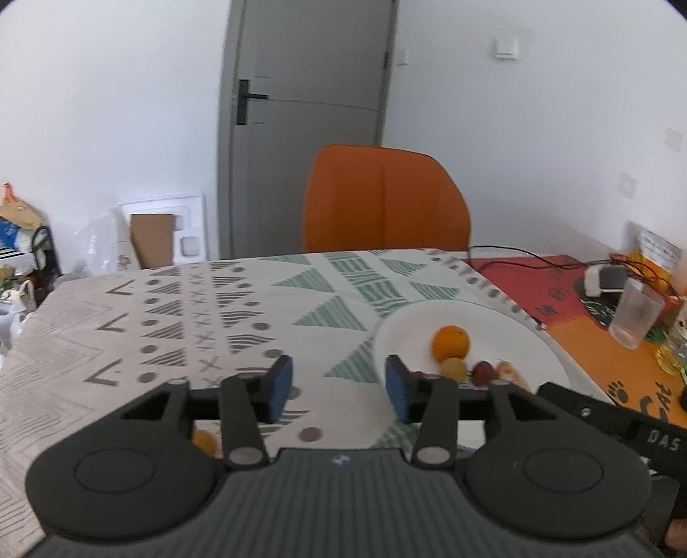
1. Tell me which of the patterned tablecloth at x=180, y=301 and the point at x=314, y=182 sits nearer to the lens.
the patterned tablecloth at x=180, y=301
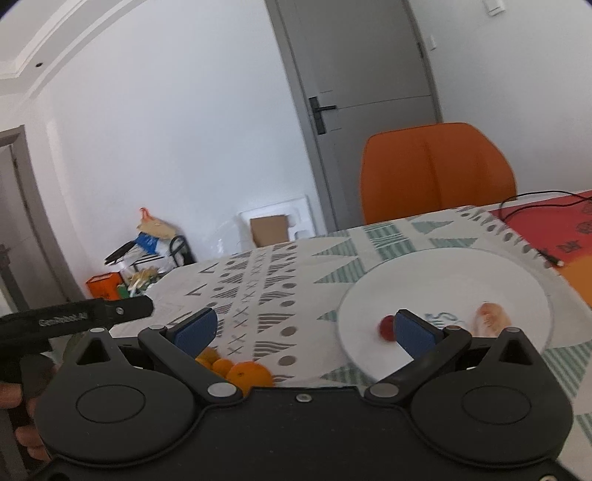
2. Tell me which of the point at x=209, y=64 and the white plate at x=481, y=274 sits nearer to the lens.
the white plate at x=481, y=274
